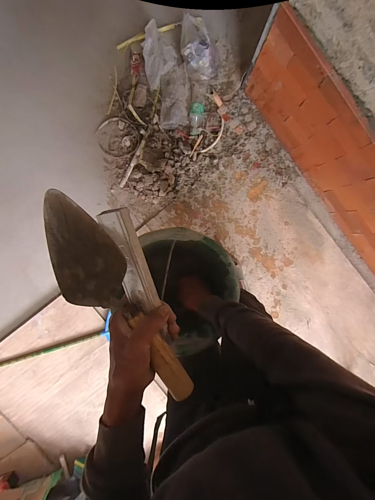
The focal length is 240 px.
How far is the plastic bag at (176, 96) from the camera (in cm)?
103.9
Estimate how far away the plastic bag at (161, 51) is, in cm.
99.2
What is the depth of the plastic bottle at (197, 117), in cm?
106.9
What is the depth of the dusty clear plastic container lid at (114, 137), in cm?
109.2
